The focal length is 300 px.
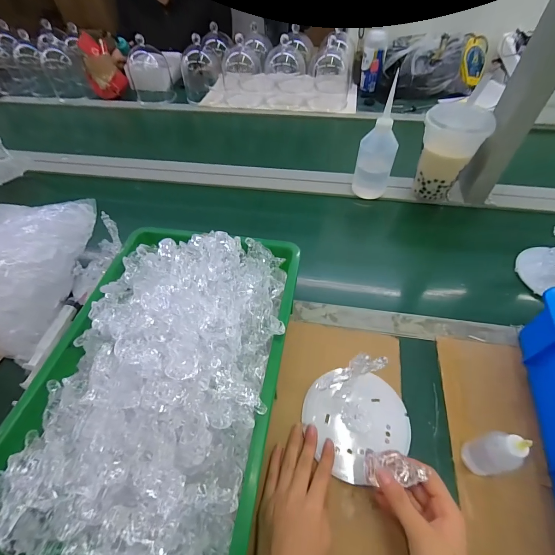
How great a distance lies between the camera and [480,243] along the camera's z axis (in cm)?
71.9

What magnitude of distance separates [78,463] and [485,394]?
1.573 ft

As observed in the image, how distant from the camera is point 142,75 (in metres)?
0.955

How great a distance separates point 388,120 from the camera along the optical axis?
551 millimetres

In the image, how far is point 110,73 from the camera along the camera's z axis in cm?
95.0

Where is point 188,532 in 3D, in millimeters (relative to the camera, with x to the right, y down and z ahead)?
(-83, 240, 283)

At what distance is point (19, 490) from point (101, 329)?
0.511 feet

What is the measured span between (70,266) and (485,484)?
0.640 meters

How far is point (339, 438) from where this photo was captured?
1.199ft

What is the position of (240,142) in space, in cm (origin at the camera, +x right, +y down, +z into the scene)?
(-12.8, -46.5, 103.6)

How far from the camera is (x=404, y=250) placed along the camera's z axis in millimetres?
905

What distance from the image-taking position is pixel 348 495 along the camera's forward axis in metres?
0.337

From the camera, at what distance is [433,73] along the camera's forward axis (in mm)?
920

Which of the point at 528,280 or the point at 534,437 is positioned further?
the point at 528,280

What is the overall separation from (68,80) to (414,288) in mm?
1313

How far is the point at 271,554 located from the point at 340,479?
0.104 meters

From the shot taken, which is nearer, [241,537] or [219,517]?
[241,537]

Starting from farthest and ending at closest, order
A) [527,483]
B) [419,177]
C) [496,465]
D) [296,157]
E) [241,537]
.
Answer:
[296,157] → [419,177] → [527,483] → [496,465] → [241,537]

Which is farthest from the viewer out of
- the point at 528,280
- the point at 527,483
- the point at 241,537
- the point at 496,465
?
the point at 528,280

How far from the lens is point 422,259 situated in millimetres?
878

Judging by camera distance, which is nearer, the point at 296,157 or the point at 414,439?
the point at 414,439

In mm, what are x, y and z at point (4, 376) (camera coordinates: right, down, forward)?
(-405, 147, 445)

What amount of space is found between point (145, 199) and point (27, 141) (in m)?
0.810
